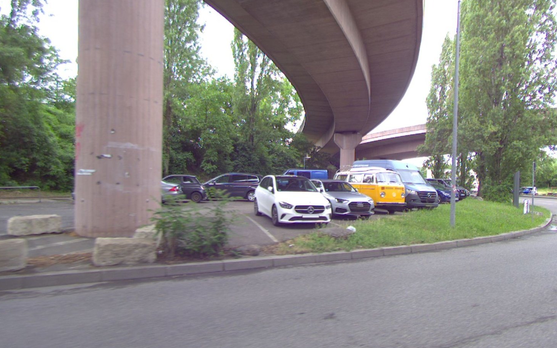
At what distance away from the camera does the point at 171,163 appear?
1287 inches

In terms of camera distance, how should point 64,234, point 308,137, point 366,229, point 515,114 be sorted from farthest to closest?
point 308,137
point 515,114
point 366,229
point 64,234

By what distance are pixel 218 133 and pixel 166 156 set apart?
5425 millimetres

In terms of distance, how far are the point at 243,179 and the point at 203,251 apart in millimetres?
16002

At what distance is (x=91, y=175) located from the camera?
30.1 feet

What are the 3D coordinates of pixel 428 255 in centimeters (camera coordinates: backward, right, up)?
(-890, 369, -191)

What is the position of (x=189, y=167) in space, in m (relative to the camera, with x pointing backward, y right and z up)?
(-35.68, -8.12, 0.57)

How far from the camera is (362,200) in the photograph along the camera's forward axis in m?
13.8

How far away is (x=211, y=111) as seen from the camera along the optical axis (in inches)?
1391

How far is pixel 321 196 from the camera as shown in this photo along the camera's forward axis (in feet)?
38.5

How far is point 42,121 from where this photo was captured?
80.3 ft

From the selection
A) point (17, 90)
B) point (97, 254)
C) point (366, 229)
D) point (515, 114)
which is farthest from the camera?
point (515, 114)

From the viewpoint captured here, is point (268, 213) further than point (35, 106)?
No

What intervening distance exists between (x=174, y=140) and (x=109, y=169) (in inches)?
1042

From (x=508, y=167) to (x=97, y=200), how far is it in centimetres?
3602

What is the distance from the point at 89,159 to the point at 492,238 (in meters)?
12.3

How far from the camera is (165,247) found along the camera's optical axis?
741cm

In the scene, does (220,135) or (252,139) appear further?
(252,139)

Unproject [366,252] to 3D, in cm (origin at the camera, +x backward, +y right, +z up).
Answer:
(-915, 218, -187)

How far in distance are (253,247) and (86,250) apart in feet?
10.6

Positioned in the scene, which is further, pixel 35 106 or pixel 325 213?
pixel 35 106

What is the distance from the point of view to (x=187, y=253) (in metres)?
7.58

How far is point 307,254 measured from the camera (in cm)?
834
